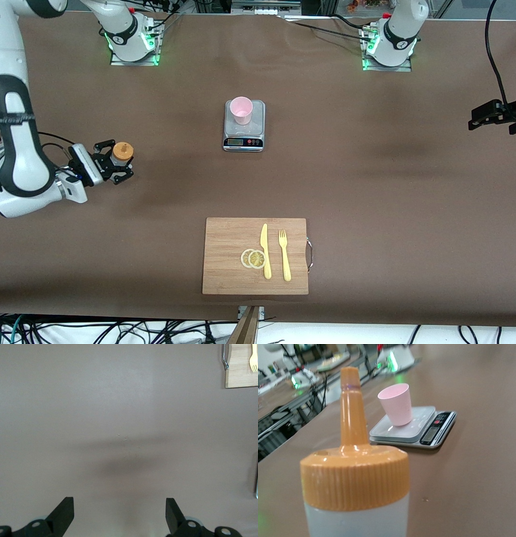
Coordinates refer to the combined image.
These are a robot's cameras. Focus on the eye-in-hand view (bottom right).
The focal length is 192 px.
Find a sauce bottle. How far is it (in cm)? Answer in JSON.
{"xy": [356, 511], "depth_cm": 7.7}
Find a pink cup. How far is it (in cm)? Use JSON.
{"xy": [396, 404], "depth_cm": 43.8}
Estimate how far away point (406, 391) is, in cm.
43.2
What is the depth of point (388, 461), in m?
0.080
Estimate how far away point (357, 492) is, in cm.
7.5
